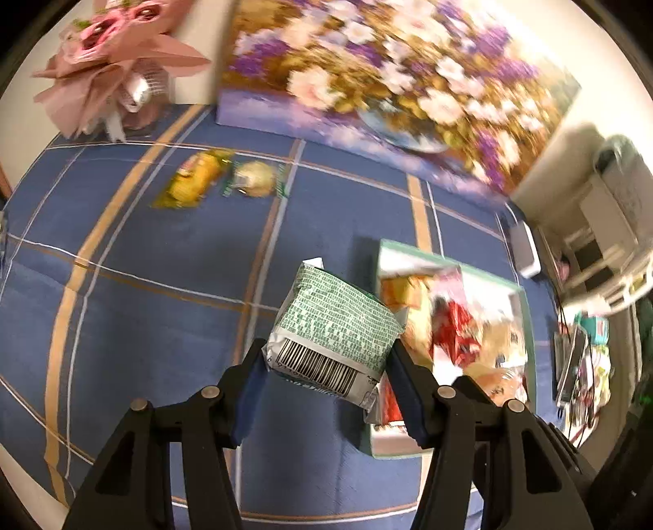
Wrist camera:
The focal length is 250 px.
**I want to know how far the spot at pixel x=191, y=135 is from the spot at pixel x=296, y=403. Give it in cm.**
41.2

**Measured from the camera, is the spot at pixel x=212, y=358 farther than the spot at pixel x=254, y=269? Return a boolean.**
False

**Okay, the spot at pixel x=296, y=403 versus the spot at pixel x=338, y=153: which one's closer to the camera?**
spot at pixel x=296, y=403

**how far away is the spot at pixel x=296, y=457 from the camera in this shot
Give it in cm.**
18.5

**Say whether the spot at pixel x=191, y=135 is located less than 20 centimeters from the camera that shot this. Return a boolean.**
False

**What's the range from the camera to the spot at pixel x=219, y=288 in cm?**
23.5

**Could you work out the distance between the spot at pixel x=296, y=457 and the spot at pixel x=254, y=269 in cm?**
19.1

